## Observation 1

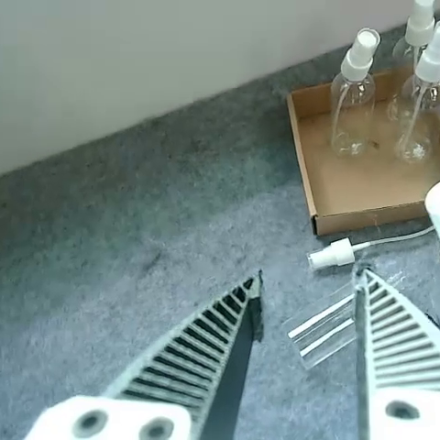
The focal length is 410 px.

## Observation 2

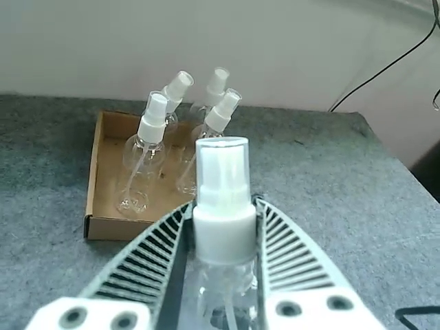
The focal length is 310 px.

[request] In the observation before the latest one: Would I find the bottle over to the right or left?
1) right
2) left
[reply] 1)
